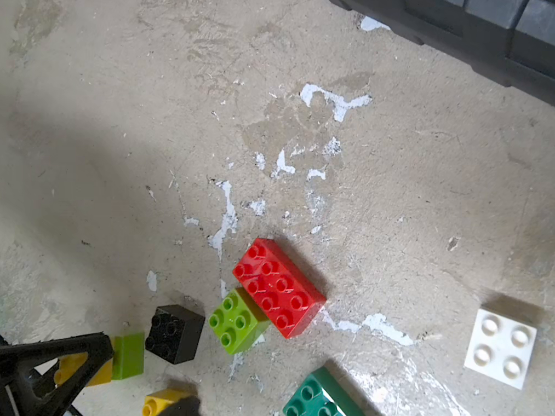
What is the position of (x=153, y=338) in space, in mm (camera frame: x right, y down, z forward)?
(-89, 92, 312)

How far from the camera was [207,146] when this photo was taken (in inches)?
13.53

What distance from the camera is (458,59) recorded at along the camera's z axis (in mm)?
233

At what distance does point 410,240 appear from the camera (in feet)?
0.769

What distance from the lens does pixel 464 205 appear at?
0.715 feet

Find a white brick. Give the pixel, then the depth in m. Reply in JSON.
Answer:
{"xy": [501, 348], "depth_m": 0.178}

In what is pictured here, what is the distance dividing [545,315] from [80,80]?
477 millimetres

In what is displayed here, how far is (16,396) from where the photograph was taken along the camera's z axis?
0.862ft

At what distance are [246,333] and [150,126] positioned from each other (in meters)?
0.211

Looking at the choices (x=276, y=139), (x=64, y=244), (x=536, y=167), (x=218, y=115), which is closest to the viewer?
(x=536, y=167)

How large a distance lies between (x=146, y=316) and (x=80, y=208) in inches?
5.23

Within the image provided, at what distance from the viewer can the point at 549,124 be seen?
0.195 metres

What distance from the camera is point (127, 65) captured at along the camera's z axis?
0.416 metres

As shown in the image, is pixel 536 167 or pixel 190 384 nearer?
pixel 536 167

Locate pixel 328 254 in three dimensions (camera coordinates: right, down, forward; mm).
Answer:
(38, 31, 266)

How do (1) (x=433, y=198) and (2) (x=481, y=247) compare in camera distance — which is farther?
(1) (x=433, y=198)

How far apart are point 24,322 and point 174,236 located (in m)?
0.196

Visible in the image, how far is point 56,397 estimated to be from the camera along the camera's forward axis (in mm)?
286
